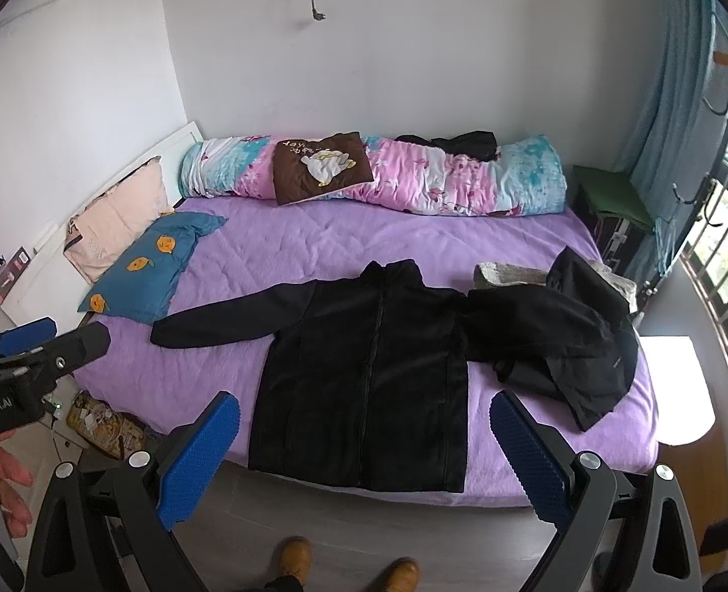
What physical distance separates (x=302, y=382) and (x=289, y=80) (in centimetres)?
145.0

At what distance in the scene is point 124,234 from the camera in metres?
1.07

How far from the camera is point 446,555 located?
2.591ft

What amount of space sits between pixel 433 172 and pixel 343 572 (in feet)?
5.27

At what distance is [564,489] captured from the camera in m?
0.06

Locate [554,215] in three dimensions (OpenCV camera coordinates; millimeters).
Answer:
(849, -365, 1192)

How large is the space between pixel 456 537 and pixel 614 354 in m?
0.80

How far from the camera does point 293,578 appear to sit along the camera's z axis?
68.6cm

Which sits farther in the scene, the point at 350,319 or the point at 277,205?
the point at 277,205

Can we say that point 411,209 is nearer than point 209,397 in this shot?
No

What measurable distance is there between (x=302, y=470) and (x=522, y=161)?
4.563ft

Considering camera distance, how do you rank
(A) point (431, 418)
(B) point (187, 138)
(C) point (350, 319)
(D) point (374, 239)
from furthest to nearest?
(B) point (187, 138), (D) point (374, 239), (C) point (350, 319), (A) point (431, 418)

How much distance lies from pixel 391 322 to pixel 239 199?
1.04 metres

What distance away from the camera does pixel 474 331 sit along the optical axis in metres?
0.82

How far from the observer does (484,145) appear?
4.284ft

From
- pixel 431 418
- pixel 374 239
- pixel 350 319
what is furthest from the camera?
pixel 374 239

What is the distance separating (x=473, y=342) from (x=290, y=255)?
712mm

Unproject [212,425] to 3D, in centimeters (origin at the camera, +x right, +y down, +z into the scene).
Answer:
(-5.0, 4.2, 8.9)

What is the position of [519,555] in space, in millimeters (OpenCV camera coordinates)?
(565, 920, 739)

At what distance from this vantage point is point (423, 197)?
1248 mm

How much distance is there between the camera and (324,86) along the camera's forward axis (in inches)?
52.27

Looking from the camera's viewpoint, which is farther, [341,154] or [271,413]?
[341,154]

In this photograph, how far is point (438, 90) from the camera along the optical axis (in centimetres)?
124.8
